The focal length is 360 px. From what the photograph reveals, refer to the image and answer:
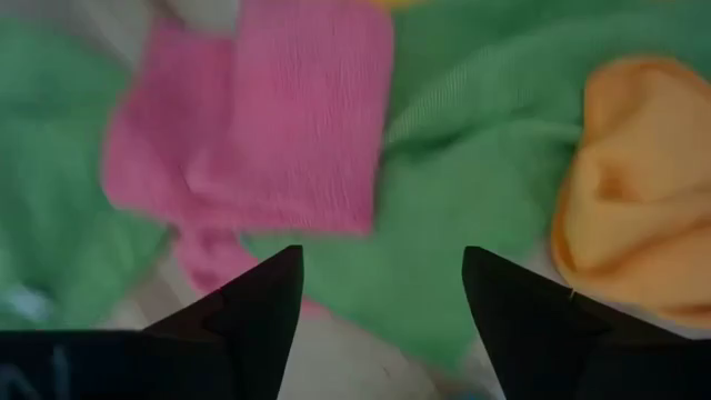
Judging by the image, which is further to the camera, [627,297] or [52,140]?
[52,140]

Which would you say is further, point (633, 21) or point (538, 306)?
point (633, 21)

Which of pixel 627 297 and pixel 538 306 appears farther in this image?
pixel 627 297

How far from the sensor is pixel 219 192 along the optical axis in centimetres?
20.4

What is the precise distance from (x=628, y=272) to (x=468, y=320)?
0.099 m

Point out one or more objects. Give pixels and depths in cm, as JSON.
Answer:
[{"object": "pink towel", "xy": [283, 122], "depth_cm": 21.3}]

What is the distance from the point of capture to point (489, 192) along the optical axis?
0.231 m

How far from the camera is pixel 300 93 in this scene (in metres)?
0.216

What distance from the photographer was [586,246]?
8.28 inches

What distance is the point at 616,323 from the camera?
0.200 feet

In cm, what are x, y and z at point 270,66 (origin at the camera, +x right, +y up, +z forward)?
(-5.7, 8.9, 23.2)

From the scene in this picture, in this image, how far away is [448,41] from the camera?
239mm

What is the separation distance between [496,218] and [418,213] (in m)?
0.057

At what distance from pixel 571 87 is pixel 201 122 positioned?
24.1 cm

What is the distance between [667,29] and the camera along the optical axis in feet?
0.687

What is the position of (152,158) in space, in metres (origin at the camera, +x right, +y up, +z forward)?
(-0.129, 0.029, 0.225)

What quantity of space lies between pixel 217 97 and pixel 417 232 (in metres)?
0.166

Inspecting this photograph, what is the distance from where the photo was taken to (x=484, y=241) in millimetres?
236
